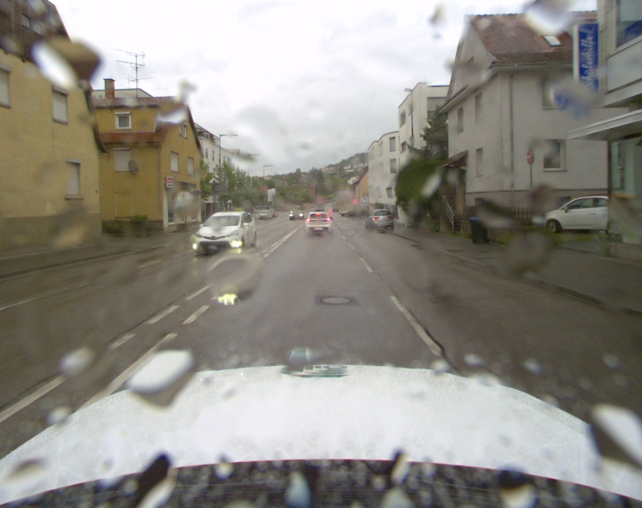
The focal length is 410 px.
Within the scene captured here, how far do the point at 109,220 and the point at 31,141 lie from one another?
544 inches

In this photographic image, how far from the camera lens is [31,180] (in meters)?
15.3

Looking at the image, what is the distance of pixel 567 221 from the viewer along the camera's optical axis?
55.4ft

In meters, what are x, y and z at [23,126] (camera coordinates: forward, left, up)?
(14.72, 11.25, 4.76)

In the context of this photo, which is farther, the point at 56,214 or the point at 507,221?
the point at 56,214

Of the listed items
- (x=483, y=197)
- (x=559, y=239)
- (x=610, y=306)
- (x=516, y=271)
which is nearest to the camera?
(x=610, y=306)

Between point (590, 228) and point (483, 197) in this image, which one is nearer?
point (590, 228)

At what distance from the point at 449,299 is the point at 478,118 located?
17.7 metres

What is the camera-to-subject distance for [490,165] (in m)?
20.1

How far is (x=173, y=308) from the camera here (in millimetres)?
6610

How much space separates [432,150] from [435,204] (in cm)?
544

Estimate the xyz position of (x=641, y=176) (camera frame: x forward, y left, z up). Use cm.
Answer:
(1104, -847, 207)

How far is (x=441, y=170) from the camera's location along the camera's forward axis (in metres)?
25.8

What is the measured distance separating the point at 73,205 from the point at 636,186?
67.9 ft

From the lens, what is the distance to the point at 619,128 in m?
10.1

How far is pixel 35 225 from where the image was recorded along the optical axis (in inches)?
614

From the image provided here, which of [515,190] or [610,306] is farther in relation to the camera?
[515,190]

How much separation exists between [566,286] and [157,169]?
2637cm

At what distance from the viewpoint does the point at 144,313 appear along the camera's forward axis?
6.33 metres

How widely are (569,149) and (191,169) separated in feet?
90.8

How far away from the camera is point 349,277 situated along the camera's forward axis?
940 cm

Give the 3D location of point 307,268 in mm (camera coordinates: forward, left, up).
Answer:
(10893, 391, -352)

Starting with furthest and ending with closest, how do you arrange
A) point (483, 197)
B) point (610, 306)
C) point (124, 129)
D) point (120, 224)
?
point (124, 129) > point (120, 224) > point (483, 197) > point (610, 306)
